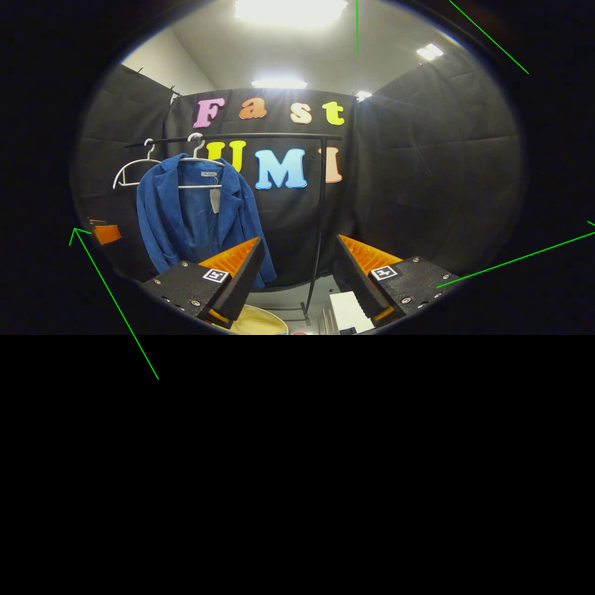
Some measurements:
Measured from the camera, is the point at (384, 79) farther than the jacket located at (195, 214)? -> yes
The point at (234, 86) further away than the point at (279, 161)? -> yes
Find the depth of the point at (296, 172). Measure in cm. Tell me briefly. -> Somewhere near 101.0 cm.
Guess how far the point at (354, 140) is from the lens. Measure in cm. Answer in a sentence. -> The camera is 107.2 cm from the point at (354, 140).
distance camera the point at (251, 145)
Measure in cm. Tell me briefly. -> About 102.0 cm.
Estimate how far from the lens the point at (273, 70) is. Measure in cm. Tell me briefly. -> Roughly 217.9 cm from the viewpoint.
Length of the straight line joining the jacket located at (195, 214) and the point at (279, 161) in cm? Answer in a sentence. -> I'd say 71.4 cm.
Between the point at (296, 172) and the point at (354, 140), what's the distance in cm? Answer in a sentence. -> It comes to 53.2 cm.
